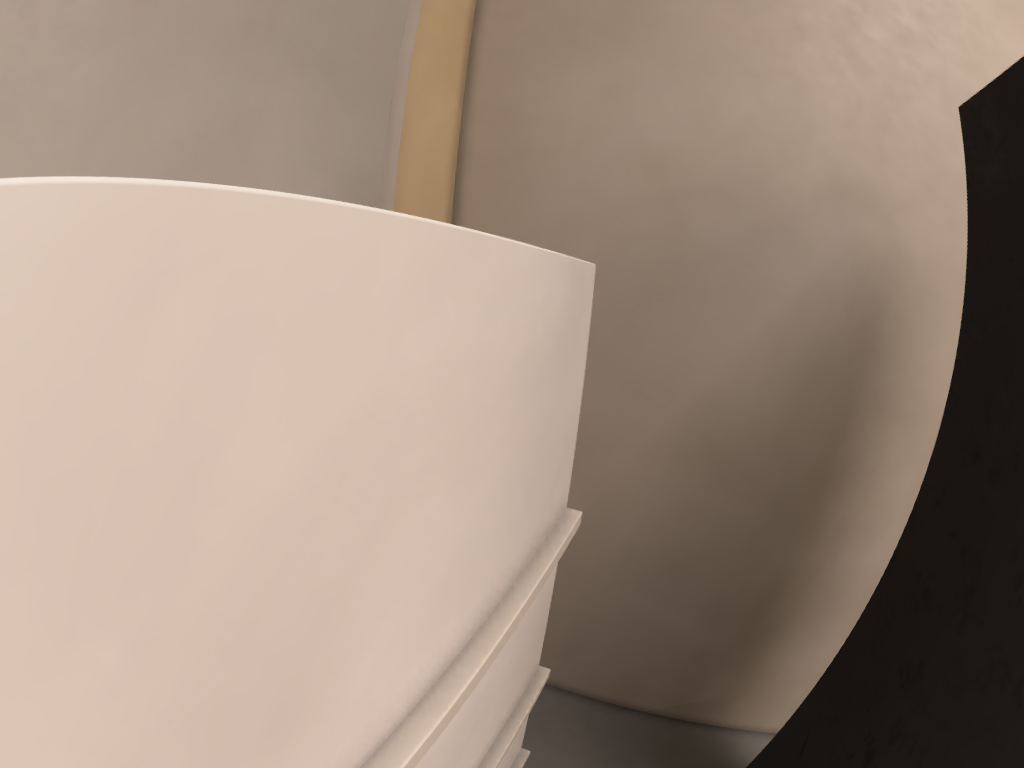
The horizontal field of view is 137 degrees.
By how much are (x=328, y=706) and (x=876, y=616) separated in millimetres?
742

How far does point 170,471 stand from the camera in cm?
8.1

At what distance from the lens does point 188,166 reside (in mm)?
308

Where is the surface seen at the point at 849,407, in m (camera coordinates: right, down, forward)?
(0.669, 0.047, 0.665)

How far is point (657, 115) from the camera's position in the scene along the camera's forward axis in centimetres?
71.1

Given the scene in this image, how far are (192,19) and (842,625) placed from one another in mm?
1581

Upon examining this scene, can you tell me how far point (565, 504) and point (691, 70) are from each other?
85.5 centimetres

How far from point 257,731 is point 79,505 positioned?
0.11m

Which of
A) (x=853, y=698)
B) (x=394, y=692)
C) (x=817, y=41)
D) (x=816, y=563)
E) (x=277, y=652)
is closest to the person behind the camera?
(x=277, y=652)

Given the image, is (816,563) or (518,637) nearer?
(518,637)

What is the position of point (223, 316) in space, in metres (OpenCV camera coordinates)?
(-0.073, -0.017, 0.091)

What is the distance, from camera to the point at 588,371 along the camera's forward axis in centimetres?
88.4

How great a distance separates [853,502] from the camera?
683mm

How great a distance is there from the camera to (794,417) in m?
0.72

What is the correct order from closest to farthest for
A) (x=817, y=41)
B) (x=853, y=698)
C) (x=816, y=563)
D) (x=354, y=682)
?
(x=354, y=682), (x=853, y=698), (x=817, y=41), (x=816, y=563)

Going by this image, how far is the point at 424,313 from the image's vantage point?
173 millimetres

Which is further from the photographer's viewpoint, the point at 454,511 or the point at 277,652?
the point at 454,511

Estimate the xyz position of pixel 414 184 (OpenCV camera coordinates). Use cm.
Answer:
(-19.9, -40.8, 79.6)

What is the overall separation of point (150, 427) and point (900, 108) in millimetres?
1119

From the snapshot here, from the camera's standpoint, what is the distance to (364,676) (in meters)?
0.17

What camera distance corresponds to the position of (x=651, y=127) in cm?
72.3

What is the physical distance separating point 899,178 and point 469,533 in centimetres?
97.1
